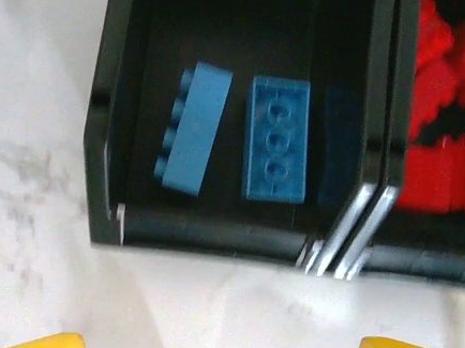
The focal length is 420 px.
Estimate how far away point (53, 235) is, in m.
0.231
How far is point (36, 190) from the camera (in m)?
0.231
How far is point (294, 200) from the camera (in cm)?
22.4
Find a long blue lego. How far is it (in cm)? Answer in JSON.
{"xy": [204, 89], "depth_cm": 21.3}
